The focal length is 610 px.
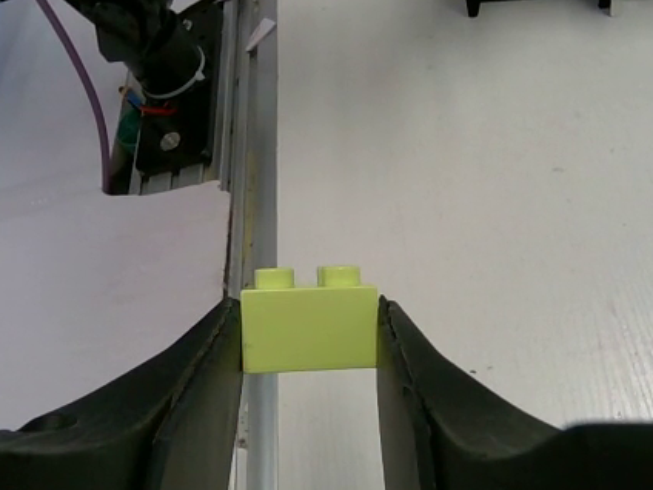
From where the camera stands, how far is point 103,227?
0.51 metres

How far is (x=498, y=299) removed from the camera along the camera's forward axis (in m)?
0.37

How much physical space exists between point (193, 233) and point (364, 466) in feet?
0.74

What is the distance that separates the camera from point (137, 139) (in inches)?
21.41

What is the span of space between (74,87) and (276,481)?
47.2cm

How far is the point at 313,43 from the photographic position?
1.793ft

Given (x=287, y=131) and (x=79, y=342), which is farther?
(x=287, y=131)

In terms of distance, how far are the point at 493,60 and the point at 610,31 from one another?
0.286 feet

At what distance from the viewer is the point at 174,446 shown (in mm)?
82

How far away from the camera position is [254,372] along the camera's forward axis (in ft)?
0.46

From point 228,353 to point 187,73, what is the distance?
0.46m

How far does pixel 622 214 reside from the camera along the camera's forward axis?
0.37 meters

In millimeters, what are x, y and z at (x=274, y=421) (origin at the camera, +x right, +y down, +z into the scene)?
(-32, 111, 380)

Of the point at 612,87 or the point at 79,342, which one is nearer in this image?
the point at 612,87

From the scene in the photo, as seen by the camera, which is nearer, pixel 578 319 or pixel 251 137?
pixel 578 319

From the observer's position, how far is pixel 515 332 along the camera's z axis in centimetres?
35.8

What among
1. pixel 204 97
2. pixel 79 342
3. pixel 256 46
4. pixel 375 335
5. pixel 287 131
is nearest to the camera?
pixel 375 335

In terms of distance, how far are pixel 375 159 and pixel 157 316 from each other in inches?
7.86

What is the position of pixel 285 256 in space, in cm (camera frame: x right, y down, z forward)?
(-3.0, 0.8, 44.0)

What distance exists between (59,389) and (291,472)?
0.20m

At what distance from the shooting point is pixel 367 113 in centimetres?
48.4

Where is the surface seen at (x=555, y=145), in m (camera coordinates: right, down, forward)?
(0.158, -0.069, 0.413)

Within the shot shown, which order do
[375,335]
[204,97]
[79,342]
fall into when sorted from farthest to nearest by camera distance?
[204,97] > [79,342] > [375,335]
